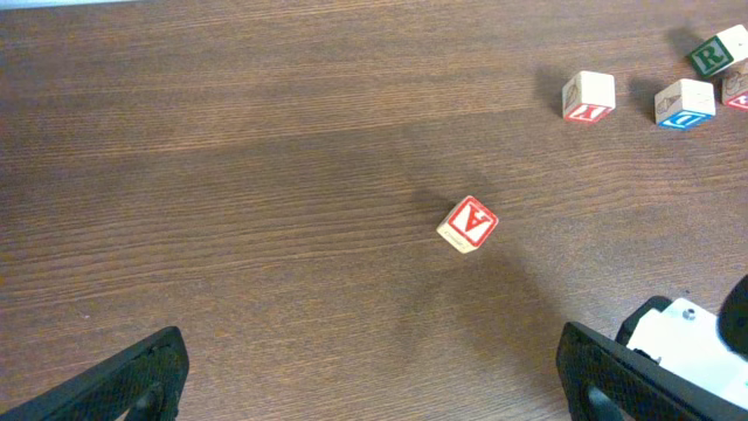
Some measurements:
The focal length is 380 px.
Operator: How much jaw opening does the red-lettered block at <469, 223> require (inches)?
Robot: 1.3 in
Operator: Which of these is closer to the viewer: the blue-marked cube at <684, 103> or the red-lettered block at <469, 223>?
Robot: the red-lettered block
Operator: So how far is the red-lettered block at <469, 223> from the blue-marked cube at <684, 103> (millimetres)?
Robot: 227 mm
